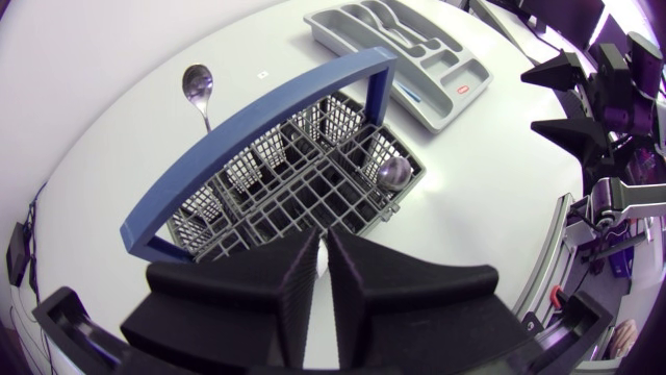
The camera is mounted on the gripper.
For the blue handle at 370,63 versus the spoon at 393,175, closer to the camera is the blue handle.
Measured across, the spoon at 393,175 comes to 1.0 in.
